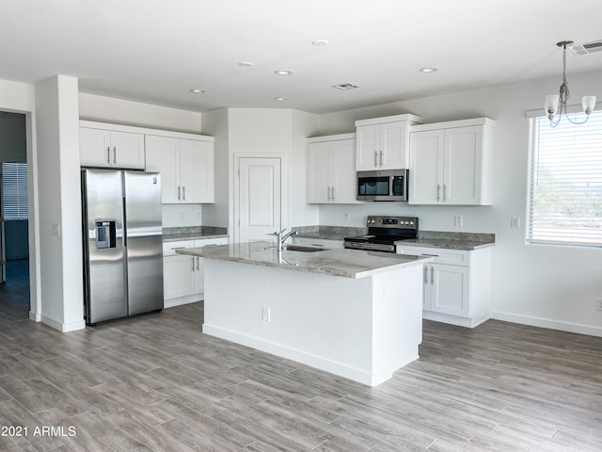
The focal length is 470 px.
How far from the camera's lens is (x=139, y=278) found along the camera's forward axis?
5.23 meters

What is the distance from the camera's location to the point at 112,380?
3.40 m

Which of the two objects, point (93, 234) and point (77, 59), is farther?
point (93, 234)

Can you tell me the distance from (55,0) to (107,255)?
277 cm

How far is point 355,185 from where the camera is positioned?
5.96 meters

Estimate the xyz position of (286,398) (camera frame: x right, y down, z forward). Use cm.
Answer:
(-10, 115, 310)

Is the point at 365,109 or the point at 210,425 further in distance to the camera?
the point at 365,109

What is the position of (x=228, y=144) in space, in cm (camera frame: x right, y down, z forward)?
(-96, -107, 614)

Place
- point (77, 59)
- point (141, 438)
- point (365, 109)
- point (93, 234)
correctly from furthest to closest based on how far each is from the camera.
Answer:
1. point (365, 109)
2. point (93, 234)
3. point (77, 59)
4. point (141, 438)

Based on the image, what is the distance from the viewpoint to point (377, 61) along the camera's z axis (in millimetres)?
4055

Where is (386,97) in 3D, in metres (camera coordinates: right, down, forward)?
(1.00, -1.51, 5.48)

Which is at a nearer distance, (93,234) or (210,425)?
(210,425)

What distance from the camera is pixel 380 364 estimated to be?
11.1 feet

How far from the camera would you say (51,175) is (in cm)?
474

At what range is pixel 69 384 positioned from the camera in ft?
10.9

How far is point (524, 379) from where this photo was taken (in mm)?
3420

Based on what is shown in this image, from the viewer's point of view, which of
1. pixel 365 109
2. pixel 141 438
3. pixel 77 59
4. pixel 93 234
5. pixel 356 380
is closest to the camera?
pixel 141 438

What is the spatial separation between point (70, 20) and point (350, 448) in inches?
126

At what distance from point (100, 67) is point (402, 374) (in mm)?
3710

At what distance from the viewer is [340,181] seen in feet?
20.0

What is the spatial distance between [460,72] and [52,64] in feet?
12.3

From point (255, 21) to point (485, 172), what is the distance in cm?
298

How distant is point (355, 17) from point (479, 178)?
98.4 inches
